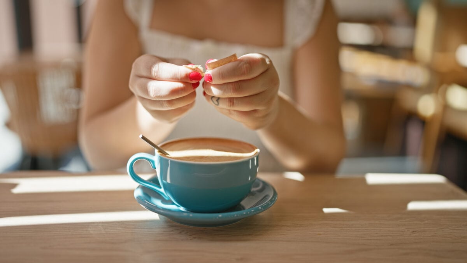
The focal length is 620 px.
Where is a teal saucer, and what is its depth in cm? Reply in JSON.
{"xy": [208, 220], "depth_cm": 64.4}
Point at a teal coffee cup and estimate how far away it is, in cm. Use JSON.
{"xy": [201, 172], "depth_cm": 64.4}
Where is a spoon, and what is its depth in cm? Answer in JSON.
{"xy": [153, 144], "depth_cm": 68.3}
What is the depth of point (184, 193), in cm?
65.9
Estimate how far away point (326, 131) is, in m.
1.018
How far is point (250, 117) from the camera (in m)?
0.752
